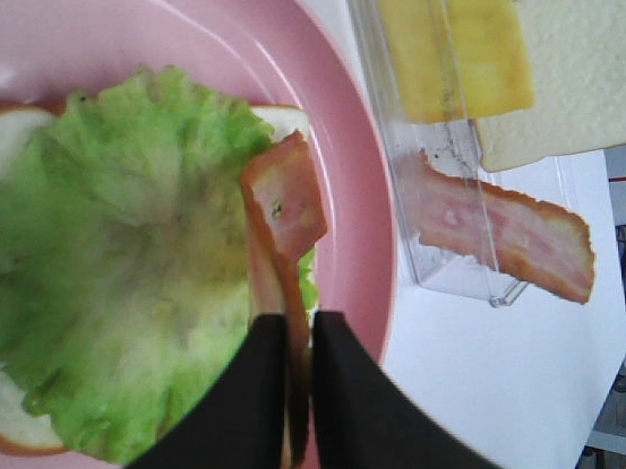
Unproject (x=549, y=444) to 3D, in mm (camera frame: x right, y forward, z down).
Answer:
(193, 477, 171)

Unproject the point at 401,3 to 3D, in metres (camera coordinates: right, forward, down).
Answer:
(0.042, 0.265, -0.111)

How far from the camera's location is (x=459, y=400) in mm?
363

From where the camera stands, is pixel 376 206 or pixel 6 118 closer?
pixel 6 118

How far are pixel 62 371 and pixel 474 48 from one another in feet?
0.682

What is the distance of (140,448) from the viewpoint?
6.31 inches

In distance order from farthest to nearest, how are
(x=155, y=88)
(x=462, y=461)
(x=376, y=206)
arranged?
1. (x=376, y=206)
2. (x=155, y=88)
3. (x=462, y=461)

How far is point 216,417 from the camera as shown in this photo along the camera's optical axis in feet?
0.260

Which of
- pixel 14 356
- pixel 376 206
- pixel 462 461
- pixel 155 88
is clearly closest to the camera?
pixel 462 461

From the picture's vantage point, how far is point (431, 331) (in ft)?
1.114

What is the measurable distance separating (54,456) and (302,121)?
0.140 metres

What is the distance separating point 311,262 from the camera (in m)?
0.218

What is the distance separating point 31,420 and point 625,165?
1612 mm

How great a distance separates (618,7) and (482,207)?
0.147 m

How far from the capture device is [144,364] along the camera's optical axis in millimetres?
160

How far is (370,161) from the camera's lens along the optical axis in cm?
24.0

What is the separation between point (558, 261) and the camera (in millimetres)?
248

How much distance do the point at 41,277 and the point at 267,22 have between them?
0.125 metres

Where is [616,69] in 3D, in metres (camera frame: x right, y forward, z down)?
(0.171, 0.320, -0.094)

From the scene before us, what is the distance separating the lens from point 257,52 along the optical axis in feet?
0.700

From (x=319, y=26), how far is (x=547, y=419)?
397 mm

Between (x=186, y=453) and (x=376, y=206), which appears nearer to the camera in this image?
(x=186, y=453)
